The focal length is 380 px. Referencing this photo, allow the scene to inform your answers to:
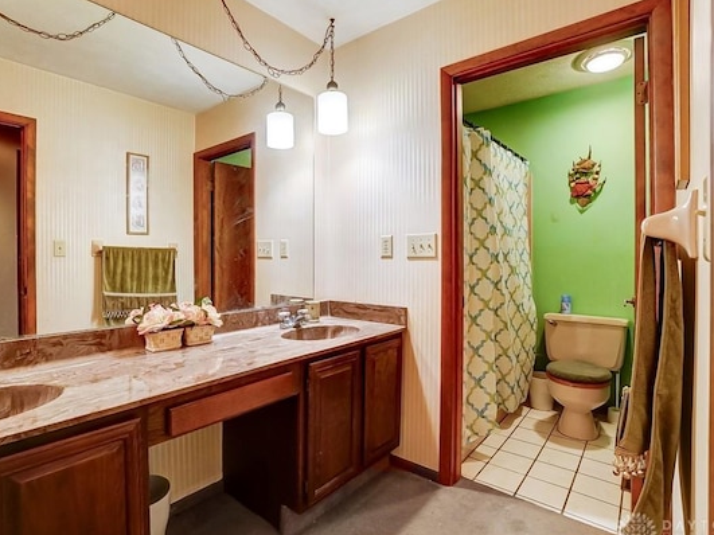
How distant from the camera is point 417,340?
2.07 m

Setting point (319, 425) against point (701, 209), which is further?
point (319, 425)

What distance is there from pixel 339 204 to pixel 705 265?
1867 mm

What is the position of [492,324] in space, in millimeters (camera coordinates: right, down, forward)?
(847, 359, 2471)

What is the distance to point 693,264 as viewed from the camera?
2.69 ft

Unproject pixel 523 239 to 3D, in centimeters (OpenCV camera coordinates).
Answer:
(124, -21, 296)

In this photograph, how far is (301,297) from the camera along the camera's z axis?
2.28 meters

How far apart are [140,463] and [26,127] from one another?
1.22 metres

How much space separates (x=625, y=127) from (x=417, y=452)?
261 cm

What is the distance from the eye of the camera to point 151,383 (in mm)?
1114

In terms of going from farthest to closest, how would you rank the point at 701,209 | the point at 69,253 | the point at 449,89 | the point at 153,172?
the point at 449,89
the point at 153,172
the point at 69,253
the point at 701,209

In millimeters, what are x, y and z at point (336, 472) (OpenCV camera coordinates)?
(-94, 901, 1691)

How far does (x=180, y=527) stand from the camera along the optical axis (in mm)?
1596

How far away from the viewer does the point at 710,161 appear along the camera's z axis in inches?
17.7

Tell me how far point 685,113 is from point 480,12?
1.21 meters

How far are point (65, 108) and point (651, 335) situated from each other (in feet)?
6.40

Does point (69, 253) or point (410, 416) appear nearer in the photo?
point (69, 253)

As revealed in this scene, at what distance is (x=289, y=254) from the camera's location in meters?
2.26

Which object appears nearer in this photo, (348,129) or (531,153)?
(348,129)

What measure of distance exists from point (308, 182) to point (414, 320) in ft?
3.39

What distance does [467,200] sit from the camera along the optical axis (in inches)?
89.6

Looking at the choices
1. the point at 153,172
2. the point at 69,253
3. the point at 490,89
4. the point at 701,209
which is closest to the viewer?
the point at 701,209

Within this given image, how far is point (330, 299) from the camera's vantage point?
7.81 feet
